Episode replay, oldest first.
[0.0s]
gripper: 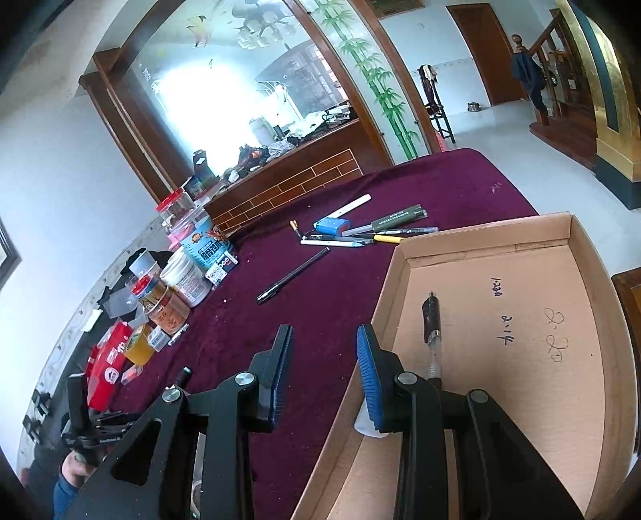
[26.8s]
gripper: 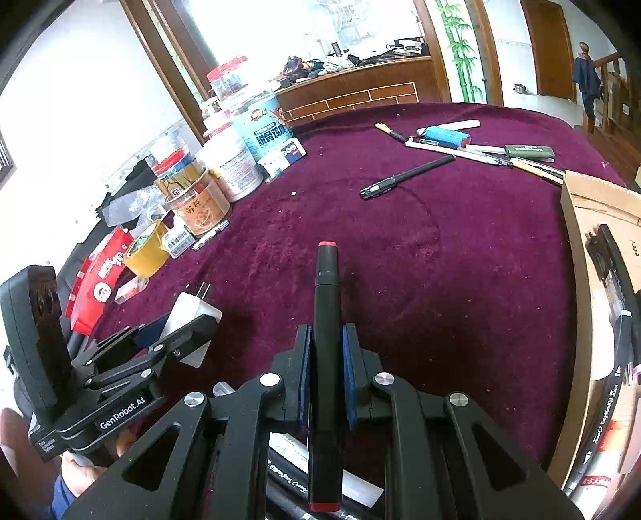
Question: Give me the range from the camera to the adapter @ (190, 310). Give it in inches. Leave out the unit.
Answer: 6.3

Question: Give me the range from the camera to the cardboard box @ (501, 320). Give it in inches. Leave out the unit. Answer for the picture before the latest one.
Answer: 6.4

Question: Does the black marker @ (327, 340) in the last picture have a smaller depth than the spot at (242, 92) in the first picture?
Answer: yep

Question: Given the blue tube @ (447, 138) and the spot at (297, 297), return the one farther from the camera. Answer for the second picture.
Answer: blue tube @ (447, 138)

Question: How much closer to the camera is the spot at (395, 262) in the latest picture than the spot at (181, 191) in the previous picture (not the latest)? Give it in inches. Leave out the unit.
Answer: 11.2

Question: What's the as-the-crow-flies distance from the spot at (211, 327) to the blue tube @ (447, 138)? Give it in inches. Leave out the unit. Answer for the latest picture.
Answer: 14.4

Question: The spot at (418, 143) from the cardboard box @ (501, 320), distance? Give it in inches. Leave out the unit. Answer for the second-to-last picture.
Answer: 47.0

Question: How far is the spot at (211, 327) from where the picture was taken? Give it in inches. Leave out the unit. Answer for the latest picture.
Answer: 6.1

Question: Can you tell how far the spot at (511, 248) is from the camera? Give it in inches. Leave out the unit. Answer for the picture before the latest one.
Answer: 7.8

